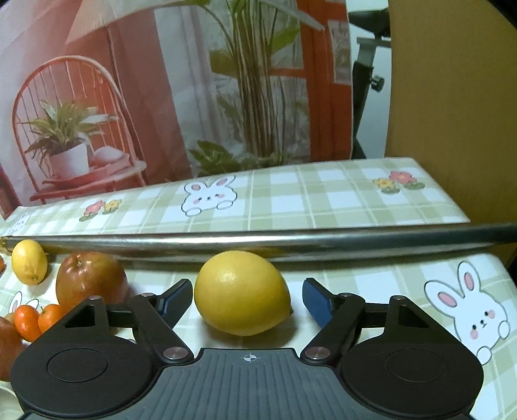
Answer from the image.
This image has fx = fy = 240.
How broad is the dimpled yellow citrus at column 241, row 295?
Maybe 54 mm.

Now find how far the dimpled yellow citrus at column 241, row 295 is from the rod at column 422, row 239.
That's roughly 160 mm.

